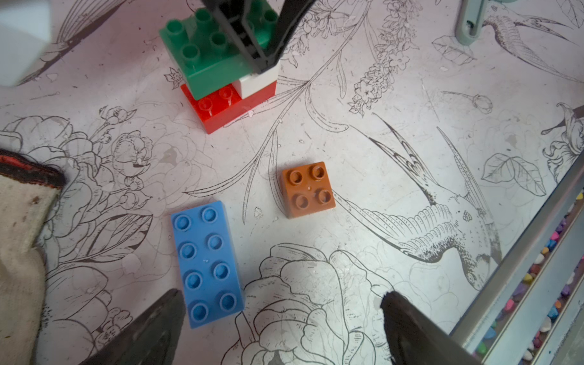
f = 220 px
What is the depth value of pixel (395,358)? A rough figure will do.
About 3 in.
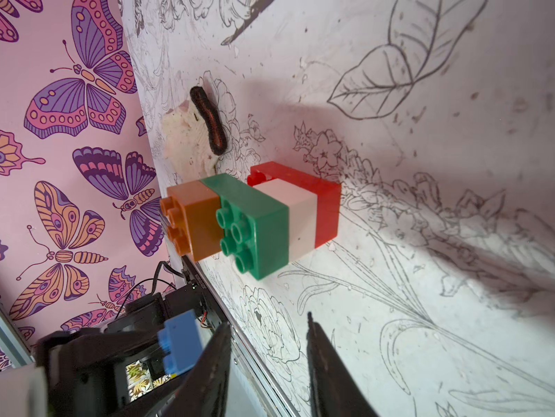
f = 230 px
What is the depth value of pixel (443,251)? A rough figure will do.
About 4 in.
